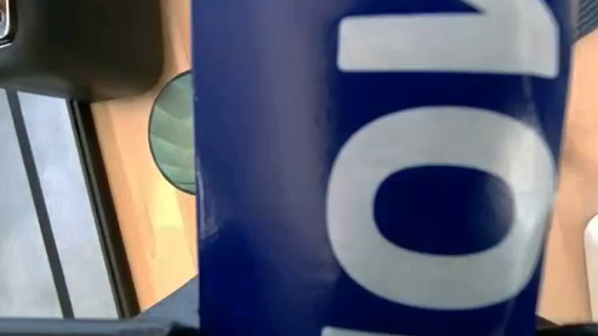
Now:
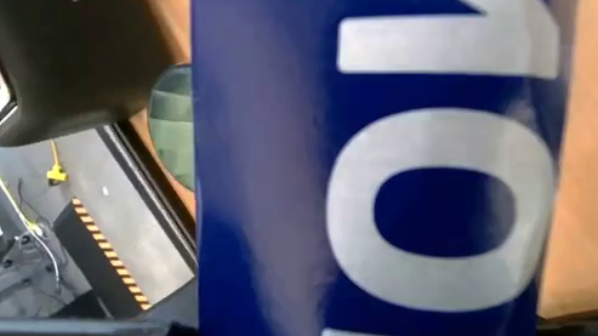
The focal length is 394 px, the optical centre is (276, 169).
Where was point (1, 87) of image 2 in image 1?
[2, 22]
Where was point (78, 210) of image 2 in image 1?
out of view
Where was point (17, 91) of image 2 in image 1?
[19, 30]
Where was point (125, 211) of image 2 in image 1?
[5, 203]
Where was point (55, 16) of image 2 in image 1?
out of view
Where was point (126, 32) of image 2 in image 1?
[135, 25]
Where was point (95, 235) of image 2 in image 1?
out of view
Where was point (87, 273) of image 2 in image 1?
out of view
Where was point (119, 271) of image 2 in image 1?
out of view
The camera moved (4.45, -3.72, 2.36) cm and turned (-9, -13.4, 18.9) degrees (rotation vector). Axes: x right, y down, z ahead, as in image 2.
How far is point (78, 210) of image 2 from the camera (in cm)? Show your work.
In image 1: out of view, so can't triangulate
Depth ≈ 232.9 cm
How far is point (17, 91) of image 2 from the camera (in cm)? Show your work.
In image 1: (19, 30)
Lens distortion: small
Corrected for the turn = (19, 30) rotated by (9, 13.4, -18.9) degrees = (88, 52)
Parallax in x = 88 − 17 = 71 px
Pixels from centre = 88 − 276 = -188 px
Depth = (focal length × move right − pixels from centre × move ahead) ÷ parallax = (394 × 4.45 − (-188) × 2.36) ÷ 71 = (1753.3 − (-443.68)) ÷ 71 = 2196.98 ÷ 71 = 30.9 cm
